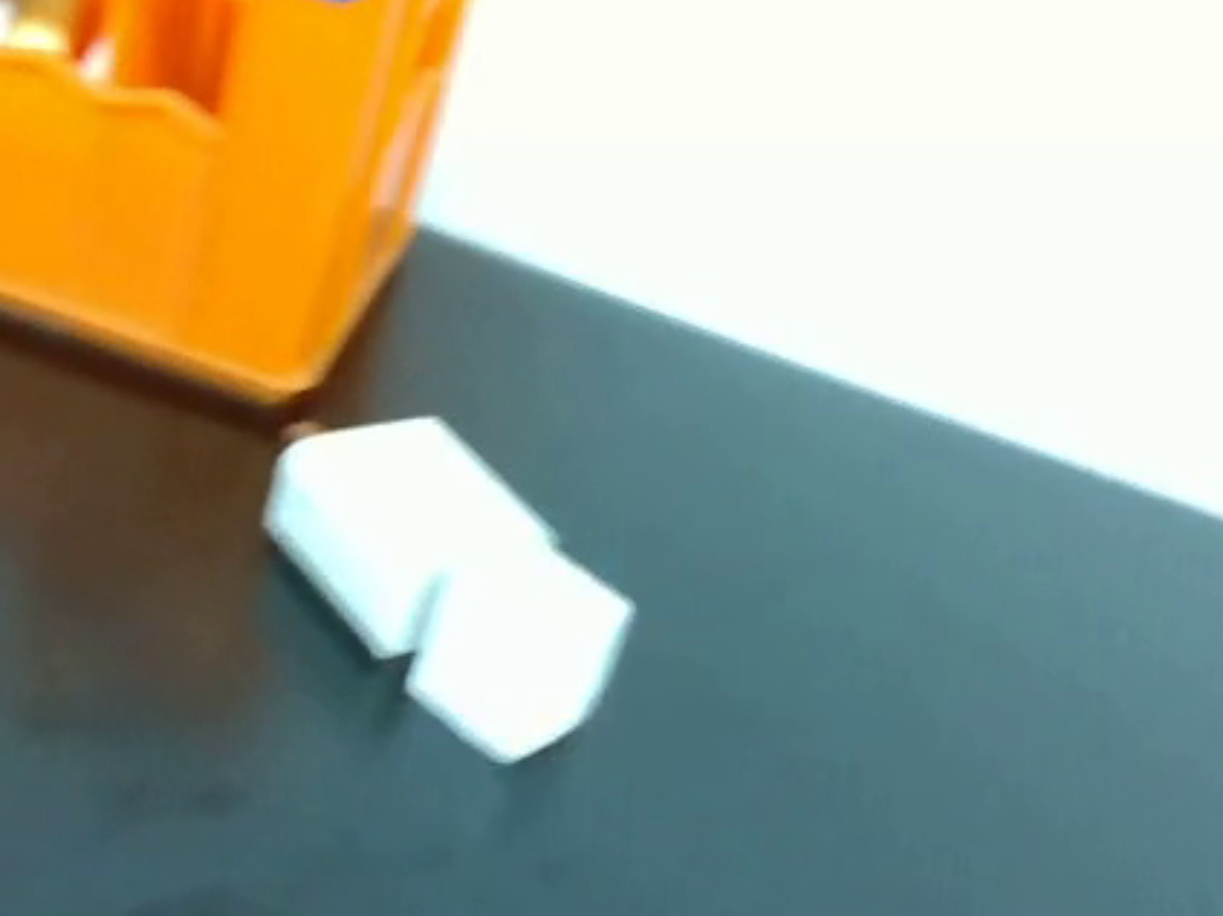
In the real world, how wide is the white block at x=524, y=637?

About 46 millimeters, judging by the image.

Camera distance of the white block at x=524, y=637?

392 millimeters.

